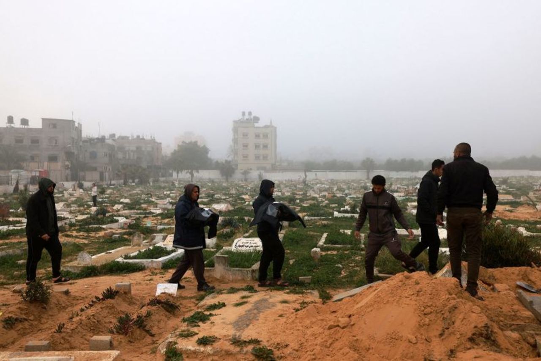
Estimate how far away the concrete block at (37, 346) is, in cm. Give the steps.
Opposite edges: (24, 346), (50, 345)
True size ≈ 25.4 cm
Size in the image = √((50 − 24)² + (346 − 345)²) = 26 px
Focal length ≈ 400 px
Distance = focal length × true size / size in the image = 400 × 25.4 / 26 = 390.8 cm
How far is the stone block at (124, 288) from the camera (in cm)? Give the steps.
Opposite edges: (114, 288), (131, 288)
True size ≈ 24.4 cm
Size in the image = 131 − 114 = 17 px
Distance = focal length × true size / size in the image = 400 × 24.4 / 17 = 574.1 cm
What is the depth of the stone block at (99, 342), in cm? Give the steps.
Opposite edges: (89, 343), (112, 343)
True size ≈ 24.0 cm
Size in the image = 112 − 89 = 23 px
Distance = focal length × true size / size in the image = 400 × 24.0 / 23 = 417.4 cm
